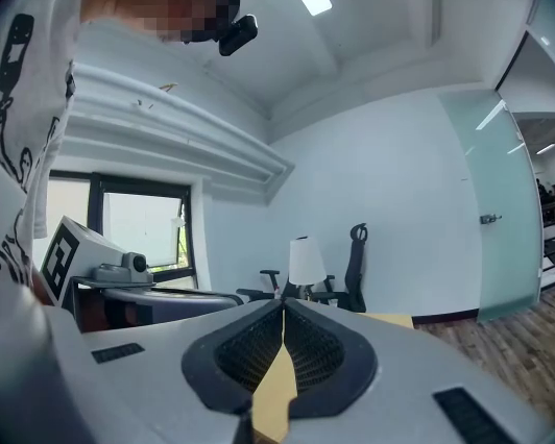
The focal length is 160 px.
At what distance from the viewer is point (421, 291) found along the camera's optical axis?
112.2 cm

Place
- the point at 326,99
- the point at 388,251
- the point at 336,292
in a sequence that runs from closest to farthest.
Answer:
the point at 388,251, the point at 336,292, the point at 326,99

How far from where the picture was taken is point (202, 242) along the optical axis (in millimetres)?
1415

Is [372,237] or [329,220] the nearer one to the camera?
[372,237]

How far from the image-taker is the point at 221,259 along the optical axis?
1568mm

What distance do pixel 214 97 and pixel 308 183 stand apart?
5.422 feet

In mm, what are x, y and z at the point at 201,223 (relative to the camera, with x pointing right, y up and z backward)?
(-717, -14, -1422)

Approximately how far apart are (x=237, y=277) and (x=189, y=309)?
68.27 inches

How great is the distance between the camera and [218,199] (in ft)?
5.386

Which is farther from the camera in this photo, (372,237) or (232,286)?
(232,286)

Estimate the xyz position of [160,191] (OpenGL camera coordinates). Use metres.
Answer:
(-1.156, 0.303, -1.348)

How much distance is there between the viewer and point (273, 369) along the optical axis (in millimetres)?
379

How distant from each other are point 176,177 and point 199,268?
918mm

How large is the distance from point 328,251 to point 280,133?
1809 mm

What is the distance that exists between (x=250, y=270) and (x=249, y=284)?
0.162 m

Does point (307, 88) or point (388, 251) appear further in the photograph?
point (307, 88)

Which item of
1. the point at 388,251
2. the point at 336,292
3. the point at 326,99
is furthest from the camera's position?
the point at 326,99

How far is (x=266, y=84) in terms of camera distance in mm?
1943

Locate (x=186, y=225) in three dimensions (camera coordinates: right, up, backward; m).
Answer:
(-0.963, -0.038, -1.543)

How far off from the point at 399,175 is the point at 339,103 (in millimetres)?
1197

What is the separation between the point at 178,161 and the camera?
4.297 feet

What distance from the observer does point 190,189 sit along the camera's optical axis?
5.152 feet

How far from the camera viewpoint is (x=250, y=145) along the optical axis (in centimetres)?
144.7
